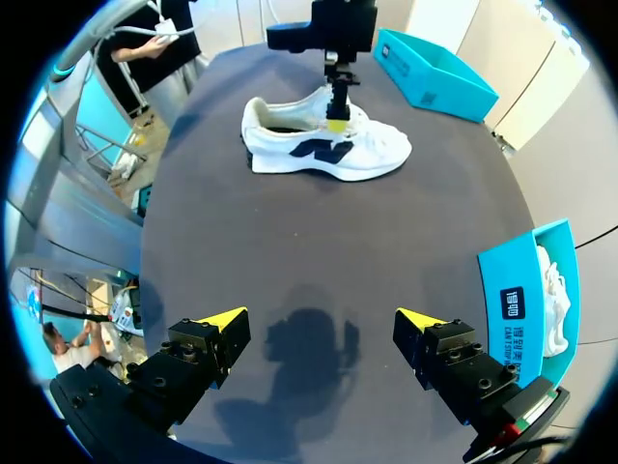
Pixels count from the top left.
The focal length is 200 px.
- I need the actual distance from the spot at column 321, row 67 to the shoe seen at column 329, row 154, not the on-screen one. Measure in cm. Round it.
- 44 cm
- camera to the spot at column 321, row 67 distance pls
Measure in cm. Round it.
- 47 cm
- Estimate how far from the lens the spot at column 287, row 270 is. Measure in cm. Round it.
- 29 cm
